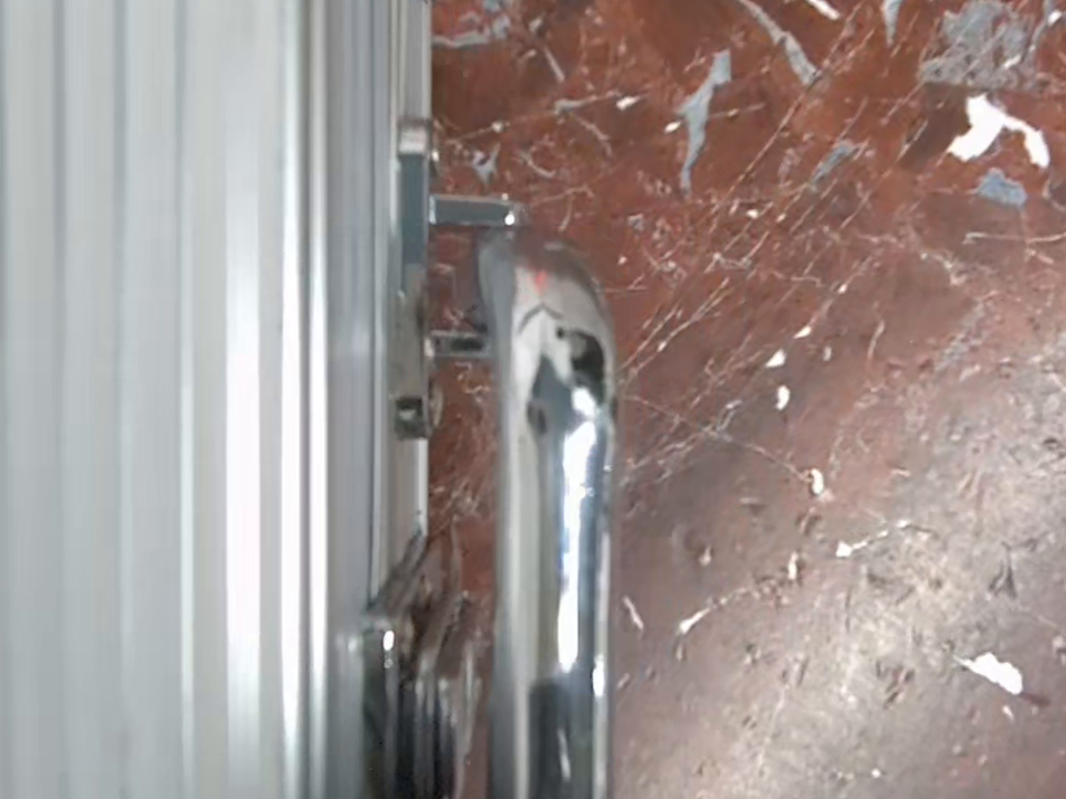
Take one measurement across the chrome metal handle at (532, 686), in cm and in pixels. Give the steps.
Actual span: about 1.1 cm
Edges: (490, 687), (609, 685)
Span in pixels = sqrt((609 - 490)^2 + (687 - 685)^2) = 119 px
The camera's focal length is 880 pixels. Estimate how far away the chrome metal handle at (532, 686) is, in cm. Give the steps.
Distance from the camera = focal length * actual span / span in pixels = 880 * 1.1 / 119 = 8.1 cm
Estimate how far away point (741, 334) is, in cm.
14.9
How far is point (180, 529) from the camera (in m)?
0.070
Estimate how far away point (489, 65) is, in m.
0.145
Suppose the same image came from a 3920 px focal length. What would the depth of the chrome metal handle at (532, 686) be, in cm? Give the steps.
Distance from the camera = focal length * actual span / span in pixels = 3920 * 1.1 / 119 = 36.2 cm
